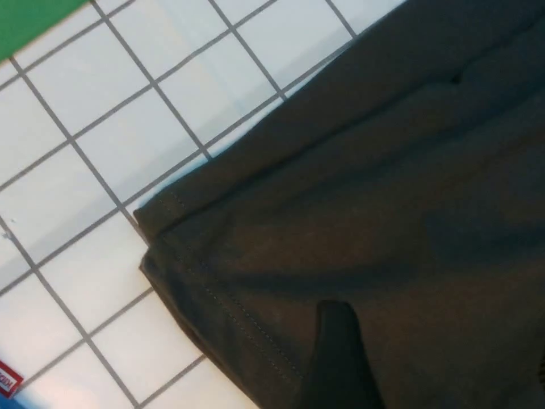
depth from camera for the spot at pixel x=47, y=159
Somewhere near 243mm.

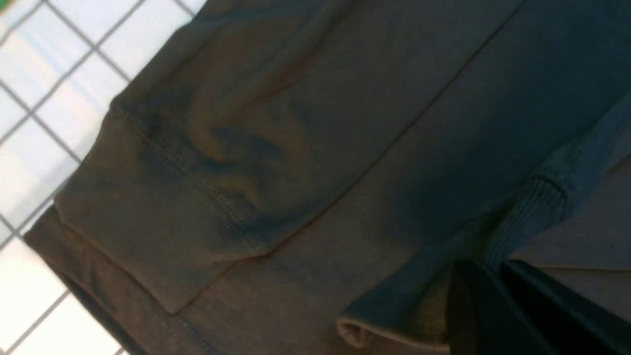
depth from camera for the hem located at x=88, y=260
Somewhere near 216mm.

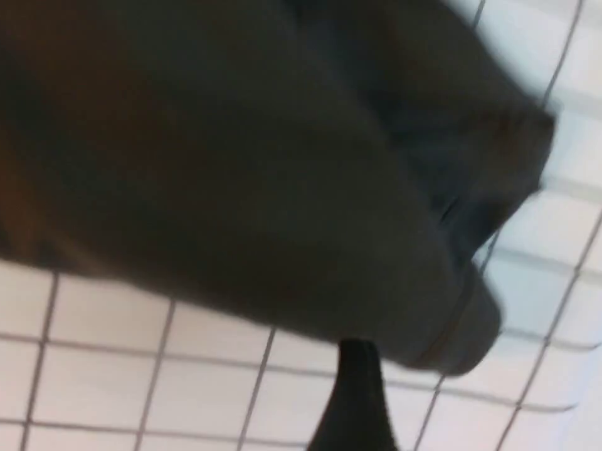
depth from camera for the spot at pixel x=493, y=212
Somewhere near 263mm.

